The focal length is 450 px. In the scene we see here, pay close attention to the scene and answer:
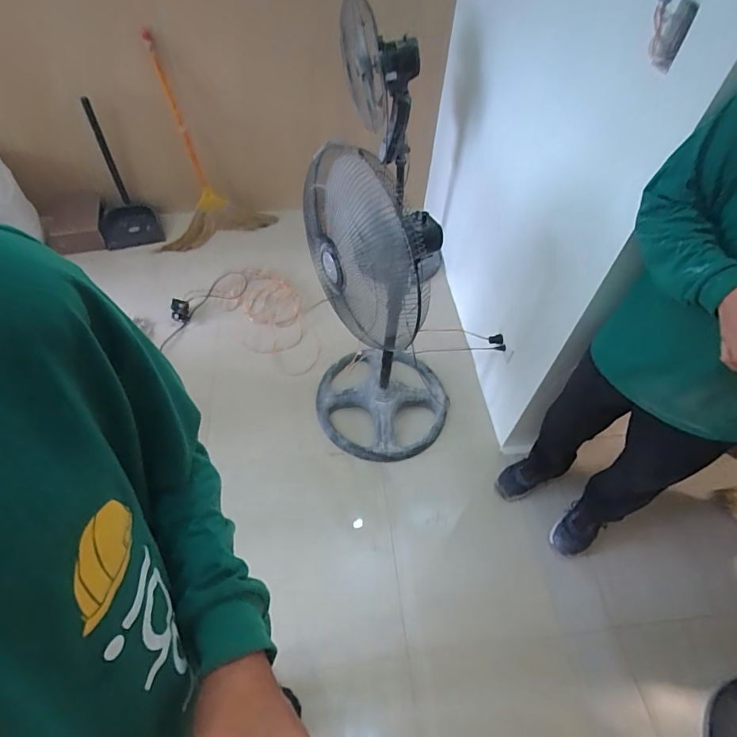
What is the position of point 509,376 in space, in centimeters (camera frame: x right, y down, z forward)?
(50.0, 3.0, 160.3)

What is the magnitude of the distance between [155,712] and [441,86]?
5.897ft

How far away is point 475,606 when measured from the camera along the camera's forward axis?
1356 mm

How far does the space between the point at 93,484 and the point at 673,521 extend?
1918mm

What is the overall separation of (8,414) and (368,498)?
1449mm

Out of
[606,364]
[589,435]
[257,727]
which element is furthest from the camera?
[589,435]

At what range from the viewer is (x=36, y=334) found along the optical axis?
0.193 meters

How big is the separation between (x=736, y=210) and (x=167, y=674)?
963 millimetres

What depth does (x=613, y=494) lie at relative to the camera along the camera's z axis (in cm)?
128.4

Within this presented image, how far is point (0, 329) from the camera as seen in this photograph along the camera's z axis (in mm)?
183

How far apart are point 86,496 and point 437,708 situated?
1.316 metres

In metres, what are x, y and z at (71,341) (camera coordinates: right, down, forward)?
(-0.136, -0.013, 0.207)

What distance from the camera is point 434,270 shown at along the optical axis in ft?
7.796

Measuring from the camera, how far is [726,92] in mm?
698

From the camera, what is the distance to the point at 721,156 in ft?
2.349

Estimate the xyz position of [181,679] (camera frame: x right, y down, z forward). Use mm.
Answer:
(-138, 229, 332)

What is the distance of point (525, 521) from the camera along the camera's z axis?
1.465m

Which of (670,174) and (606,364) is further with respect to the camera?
(606,364)

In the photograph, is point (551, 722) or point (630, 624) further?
point (630, 624)

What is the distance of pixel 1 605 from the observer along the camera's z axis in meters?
0.177

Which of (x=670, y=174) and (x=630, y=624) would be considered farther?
(x=630, y=624)

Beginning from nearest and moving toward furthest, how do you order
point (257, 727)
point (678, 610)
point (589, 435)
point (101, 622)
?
point (101, 622)
point (257, 727)
point (589, 435)
point (678, 610)

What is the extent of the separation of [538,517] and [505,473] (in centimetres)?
16.9
